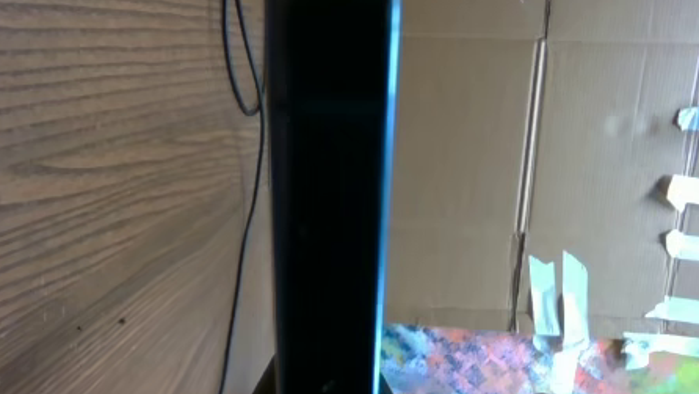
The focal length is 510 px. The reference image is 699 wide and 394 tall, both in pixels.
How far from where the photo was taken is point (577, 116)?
40.29 inches

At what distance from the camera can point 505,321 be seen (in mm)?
1112

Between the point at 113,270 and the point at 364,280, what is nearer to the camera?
the point at 364,280

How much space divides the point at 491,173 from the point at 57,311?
3.060ft

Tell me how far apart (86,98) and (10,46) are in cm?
5.2

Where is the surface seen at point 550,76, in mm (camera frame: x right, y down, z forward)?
(394, -236, 1010)

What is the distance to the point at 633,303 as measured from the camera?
3.602 feet

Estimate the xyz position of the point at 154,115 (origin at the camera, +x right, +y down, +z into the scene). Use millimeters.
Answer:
(-119, -50, 306)

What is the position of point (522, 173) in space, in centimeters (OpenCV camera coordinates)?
(35.1, -4.8, 104.6)

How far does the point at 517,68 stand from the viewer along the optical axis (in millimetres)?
1007

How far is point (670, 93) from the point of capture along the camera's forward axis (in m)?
1.009

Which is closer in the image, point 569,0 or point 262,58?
point 262,58

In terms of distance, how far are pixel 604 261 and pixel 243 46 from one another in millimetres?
912

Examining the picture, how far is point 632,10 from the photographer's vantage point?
983mm

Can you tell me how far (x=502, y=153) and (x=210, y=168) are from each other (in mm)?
755

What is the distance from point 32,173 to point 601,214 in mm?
1078

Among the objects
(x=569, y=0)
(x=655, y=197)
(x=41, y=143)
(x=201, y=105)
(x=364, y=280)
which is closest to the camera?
(x=364, y=280)

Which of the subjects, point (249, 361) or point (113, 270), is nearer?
point (113, 270)

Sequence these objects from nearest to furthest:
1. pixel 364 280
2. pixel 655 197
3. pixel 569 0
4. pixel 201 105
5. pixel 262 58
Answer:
1. pixel 364 280
2. pixel 201 105
3. pixel 262 58
4. pixel 569 0
5. pixel 655 197

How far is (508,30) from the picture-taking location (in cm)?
99.6

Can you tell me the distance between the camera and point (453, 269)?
1.090 m

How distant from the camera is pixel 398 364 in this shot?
1151 mm

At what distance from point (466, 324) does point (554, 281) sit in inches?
8.08
